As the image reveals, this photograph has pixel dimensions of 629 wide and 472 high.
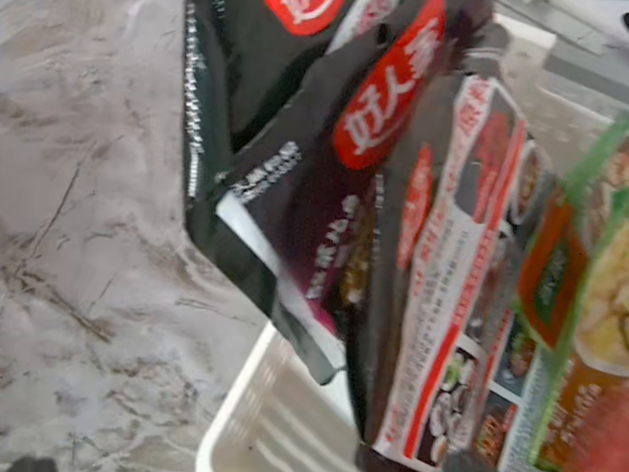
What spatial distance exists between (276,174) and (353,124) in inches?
1.58

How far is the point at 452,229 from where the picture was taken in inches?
10.21

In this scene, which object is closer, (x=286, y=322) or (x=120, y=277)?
(x=286, y=322)

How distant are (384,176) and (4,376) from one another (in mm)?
290

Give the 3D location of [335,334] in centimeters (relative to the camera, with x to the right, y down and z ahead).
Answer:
(0.7, 3.7, 25.6)

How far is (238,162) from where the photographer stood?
177 mm

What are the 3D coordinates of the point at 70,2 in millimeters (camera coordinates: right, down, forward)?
(-208, -185, 453)

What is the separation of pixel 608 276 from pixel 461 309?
112mm

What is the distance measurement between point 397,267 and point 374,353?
2.9 centimetres

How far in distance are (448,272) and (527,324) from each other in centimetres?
6.4

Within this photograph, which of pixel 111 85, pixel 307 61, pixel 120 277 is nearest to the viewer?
pixel 307 61

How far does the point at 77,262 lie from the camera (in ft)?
1.260

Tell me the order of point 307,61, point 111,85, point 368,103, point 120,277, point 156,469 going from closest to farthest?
point 307,61 → point 368,103 → point 156,469 → point 120,277 → point 111,85

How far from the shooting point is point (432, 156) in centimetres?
23.1

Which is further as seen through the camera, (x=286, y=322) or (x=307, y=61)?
(x=286, y=322)

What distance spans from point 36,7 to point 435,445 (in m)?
0.428

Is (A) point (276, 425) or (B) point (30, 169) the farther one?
(B) point (30, 169)

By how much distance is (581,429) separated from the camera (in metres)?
0.316

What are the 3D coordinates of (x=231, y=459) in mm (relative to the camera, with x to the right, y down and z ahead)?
(-45, 106, 317)

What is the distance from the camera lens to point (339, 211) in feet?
0.743

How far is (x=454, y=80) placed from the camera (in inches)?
9.65

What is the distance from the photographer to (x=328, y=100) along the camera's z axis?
0.194 metres

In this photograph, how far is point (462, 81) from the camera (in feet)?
0.827
